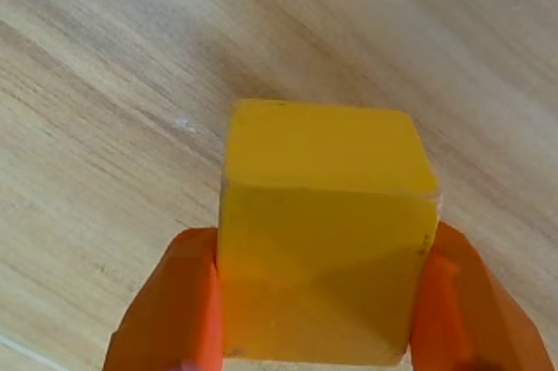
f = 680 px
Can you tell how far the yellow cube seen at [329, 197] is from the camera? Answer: 0.119 m
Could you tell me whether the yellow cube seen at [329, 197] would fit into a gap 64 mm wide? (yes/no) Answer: Yes
